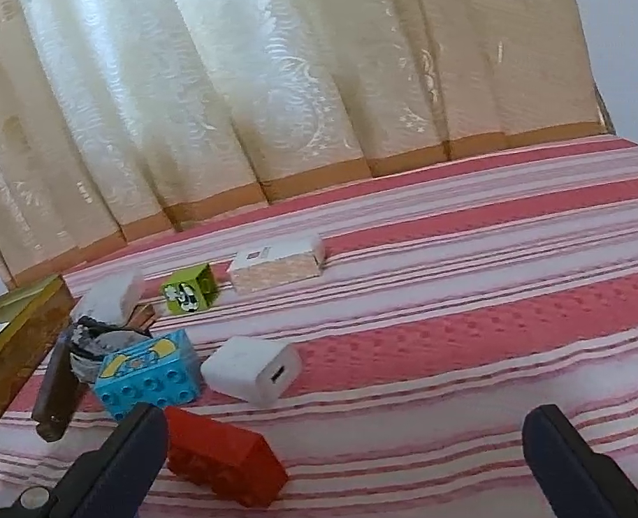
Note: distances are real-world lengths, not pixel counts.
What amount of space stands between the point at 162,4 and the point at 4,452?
54.1 centimetres

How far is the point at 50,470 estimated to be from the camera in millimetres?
210

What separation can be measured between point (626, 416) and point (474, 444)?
0.229 feet

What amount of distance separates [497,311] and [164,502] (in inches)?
8.35

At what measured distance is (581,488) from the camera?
6.6 centimetres

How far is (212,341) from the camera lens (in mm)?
306

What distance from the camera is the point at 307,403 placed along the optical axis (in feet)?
0.71

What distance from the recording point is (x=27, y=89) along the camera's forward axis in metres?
0.53

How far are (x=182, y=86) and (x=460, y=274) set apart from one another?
1.447 feet

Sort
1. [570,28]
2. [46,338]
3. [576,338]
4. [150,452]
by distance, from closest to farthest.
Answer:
[150,452]
[576,338]
[46,338]
[570,28]

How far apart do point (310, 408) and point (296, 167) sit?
1.423 ft

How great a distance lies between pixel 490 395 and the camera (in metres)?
0.18

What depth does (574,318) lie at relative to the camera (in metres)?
0.21

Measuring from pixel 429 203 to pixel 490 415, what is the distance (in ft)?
0.98

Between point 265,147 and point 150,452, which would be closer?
point 150,452

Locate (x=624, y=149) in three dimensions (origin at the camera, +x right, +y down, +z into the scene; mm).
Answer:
(392, -150, 442)

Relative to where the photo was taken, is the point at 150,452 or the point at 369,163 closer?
the point at 150,452

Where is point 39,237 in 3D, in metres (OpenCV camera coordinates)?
(-0.501, -0.046, 0.652)

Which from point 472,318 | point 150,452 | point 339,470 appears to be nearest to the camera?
point 150,452

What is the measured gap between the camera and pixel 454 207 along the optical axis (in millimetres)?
409

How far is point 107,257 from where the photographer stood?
25.57 inches

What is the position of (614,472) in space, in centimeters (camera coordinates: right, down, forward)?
(5.9, 4.3, 6.4)

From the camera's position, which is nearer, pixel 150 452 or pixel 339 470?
pixel 150 452
